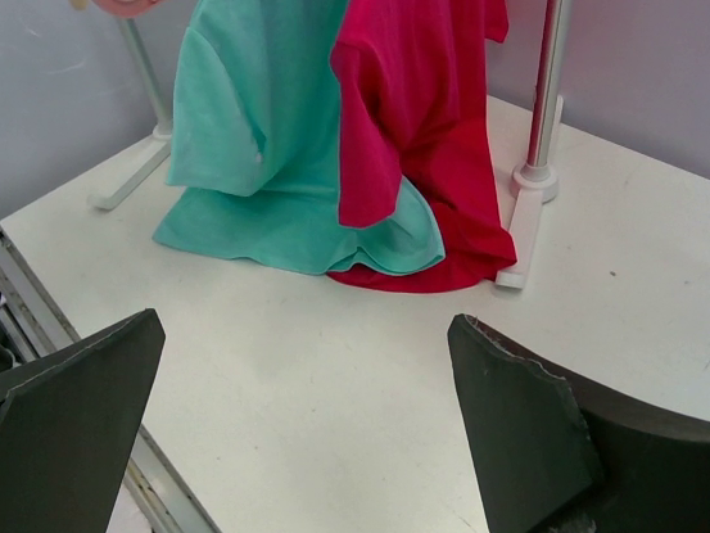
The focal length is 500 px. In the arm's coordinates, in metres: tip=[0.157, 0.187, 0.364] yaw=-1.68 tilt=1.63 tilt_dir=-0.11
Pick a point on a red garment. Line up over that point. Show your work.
Red garment: at (423, 12)
Spot straight below the gripper: below the picture
Offset right in the picture: about 0.085 m
Offset up in the picture: about 0.398 m
Picture right, in the arm's axes = (cos(yaw), sin(yaw)) = (cos(-1.68), sin(-1.68)) = (-0.109, -0.994)
Picture up, in the arm's axes = (-sin(yaw), cos(yaw)) = (0.994, -0.109)
Move = offset right * picture right + offset up * picture up = 0.085 * (-0.109, -0.994) + 0.398 * (0.994, -0.109) = (0.386, -0.128) m
New position = tip + move = (0.157, 0.187) + (0.386, -0.128) = (0.543, 0.059) m
Distance to move = sqrt(0.386^2 + (-0.128)^2) = 0.407 m
Lined up before moving (within 0.02 m)? 0.407 >= 0.02, so no
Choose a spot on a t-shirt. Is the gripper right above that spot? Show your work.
T-shirt: at (254, 145)
Spot straight below the gripper: below the picture
Offset right in the picture: about -0.099 m
Offset up in the picture: about 0.386 m
Picture right, in the arm's axes = (cos(yaw), sin(yaw)) = (cos(-1.68), sin(-1.68)) = (-0.109, -0.994)
Picture up, in the arm's axes = (-sin(yaw), cos(yaw)) = (0.994, -0.109)
Move = offset right * picture right + offset up * picture up = -0.099 * (-0.109, -0.994) + 0.386 * (0.994, -0.109) = (0.394, 0.056) m
New position = tip + move = (0.157, 0.187) + (0.394, 0.056) = (0.551, 0.243) m
Distance to move = sqrt(0.394^2 + 0.056^2) = 0.398 m
Lined up (within 0.02 m)? 0.398 >= 0.02, so no
